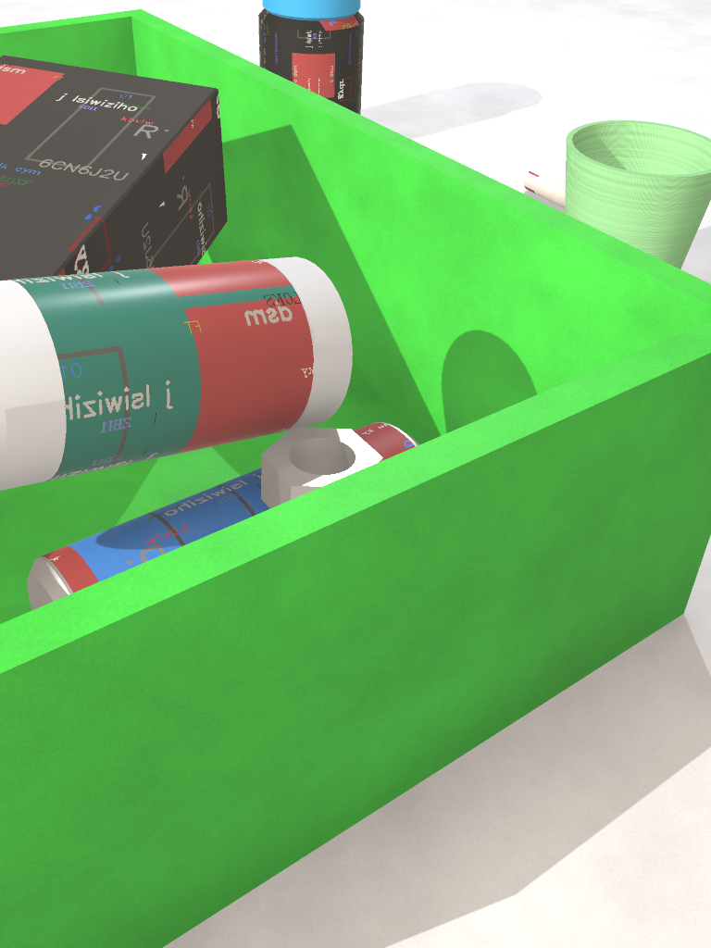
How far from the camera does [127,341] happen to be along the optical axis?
26.0cm

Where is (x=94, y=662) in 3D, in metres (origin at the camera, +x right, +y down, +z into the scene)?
(-0.049, 0.035, 0.185)

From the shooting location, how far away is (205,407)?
27.8cm

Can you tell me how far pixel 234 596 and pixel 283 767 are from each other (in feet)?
0.219

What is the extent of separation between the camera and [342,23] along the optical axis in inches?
25.38

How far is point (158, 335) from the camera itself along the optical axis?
0.265 m

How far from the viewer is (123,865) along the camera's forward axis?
22.6cm

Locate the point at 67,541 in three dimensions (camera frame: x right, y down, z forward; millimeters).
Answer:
(-108, 25, 372)

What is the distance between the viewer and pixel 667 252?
500 millimetres

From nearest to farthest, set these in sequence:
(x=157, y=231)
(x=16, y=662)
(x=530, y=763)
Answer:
1. (x=16, y=662)
2. (x=530, y=763)
3. (x=157, y=231)

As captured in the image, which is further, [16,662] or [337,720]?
[337,720]

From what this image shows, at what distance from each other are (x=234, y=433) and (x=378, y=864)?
0.129 metres

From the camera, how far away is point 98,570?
0.285 metres

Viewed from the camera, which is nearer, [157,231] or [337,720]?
[337,720]

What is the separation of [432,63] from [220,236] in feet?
1.505

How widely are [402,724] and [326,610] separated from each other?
0.215 ft

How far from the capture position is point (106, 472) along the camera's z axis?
40.5 centimetres

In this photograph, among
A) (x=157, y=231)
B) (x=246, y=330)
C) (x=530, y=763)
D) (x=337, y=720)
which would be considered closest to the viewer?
(x=337, y=720)

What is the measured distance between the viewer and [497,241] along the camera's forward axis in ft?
1.154

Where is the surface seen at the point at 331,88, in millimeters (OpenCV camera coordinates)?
(-16, -258, 664)

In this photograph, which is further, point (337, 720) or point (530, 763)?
point (530, 763)

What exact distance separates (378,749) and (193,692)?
80 mm

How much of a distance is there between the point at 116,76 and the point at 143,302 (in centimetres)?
18.9
